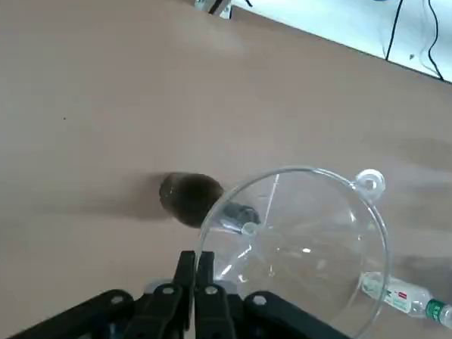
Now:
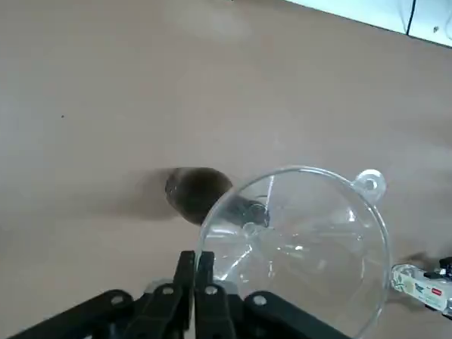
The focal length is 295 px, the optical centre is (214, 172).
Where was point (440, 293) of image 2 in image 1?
[405, 297]
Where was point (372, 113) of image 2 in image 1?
[353, 130]
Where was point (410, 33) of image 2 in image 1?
[389, 59]
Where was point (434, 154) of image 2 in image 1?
[407, 170]
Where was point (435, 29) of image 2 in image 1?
[411, 56]
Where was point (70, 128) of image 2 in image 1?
[72, 131]
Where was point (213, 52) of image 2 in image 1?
[210, 66]
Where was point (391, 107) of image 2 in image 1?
[370, 124]
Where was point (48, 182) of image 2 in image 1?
[49, 182]
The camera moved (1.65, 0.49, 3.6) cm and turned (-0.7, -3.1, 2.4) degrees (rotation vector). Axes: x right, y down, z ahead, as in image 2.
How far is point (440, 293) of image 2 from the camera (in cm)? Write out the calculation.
Match in image 1: (405, 297)
Lens distortion: small
Corrected for the turn = (405, 297) rotated by (0.7, 3.1, -2.4) degrees = (433, 289)
Disparity in x = 433 - 440 = -7 px, too small to triangulate
Depth by eye ≈ 57.9 cm
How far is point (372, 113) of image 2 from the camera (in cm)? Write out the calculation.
Match in image 1: (353, 130)
Lens distortion: small
Corrected for the turn = (353, 130) rotated by (0.7, 3.1, -2.4) degrees = (371, 119)
Disparity in y = 119 - 113 = 6 px, too small to triangulate
Depth by eye ≈ 66.2 cm
